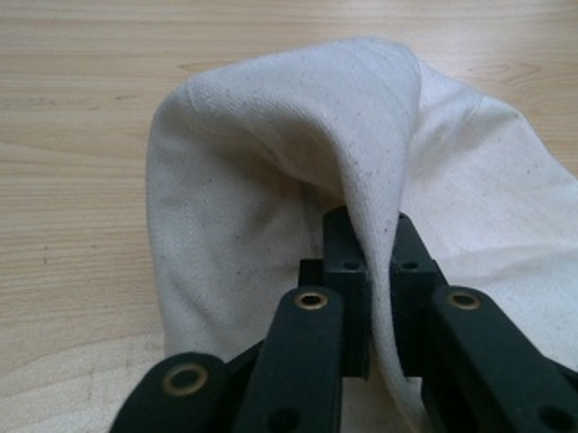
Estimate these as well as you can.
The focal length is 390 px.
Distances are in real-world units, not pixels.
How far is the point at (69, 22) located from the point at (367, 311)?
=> 27.0 cm.
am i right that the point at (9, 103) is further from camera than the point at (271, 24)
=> No.
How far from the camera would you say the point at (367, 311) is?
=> 8.2 cm.
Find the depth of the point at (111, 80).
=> 23.1 cm.
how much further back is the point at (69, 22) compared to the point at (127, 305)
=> 9.1 cm.
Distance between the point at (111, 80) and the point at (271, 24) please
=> 11.3 cm.
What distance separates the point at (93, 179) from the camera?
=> 19.4 cm.
